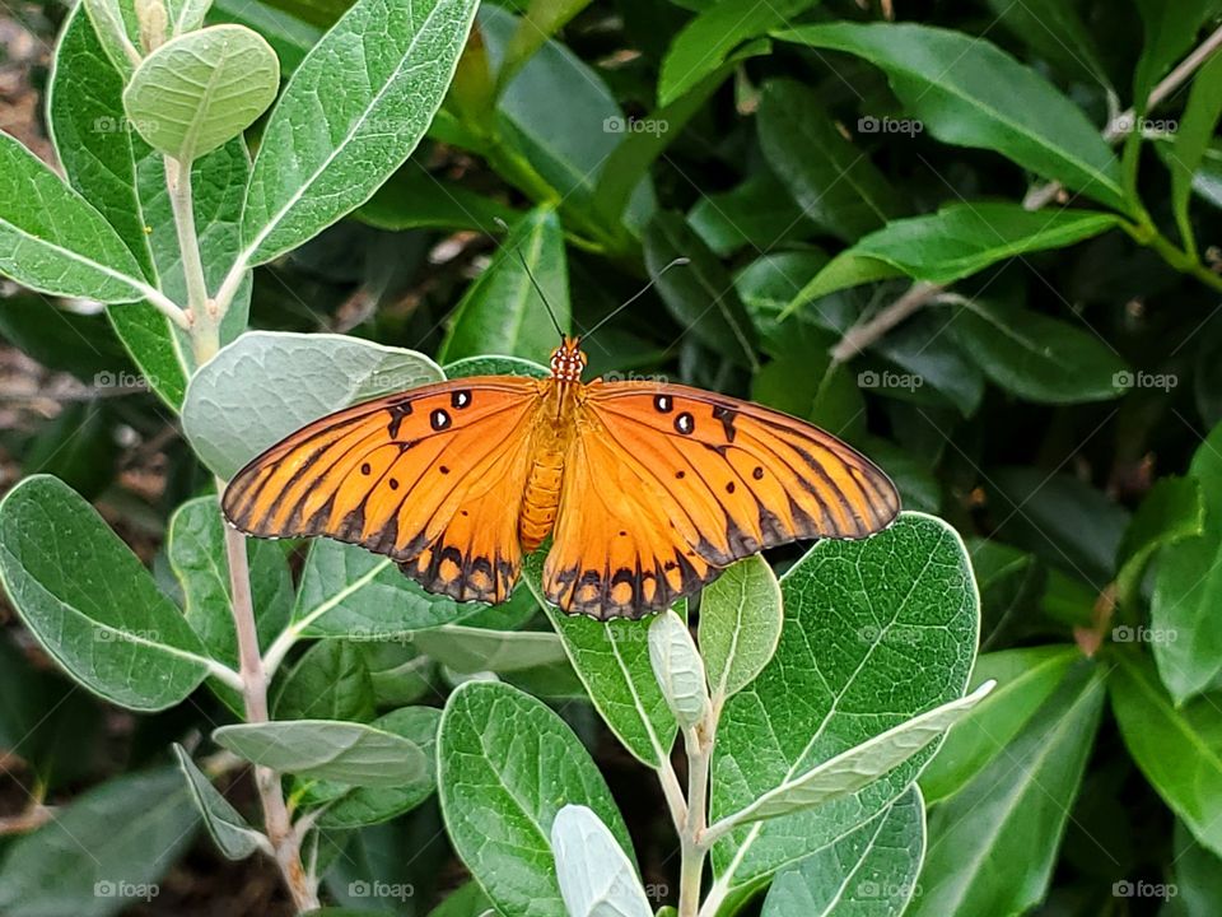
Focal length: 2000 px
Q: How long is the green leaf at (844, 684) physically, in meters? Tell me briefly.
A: It comes to about 0.047m.
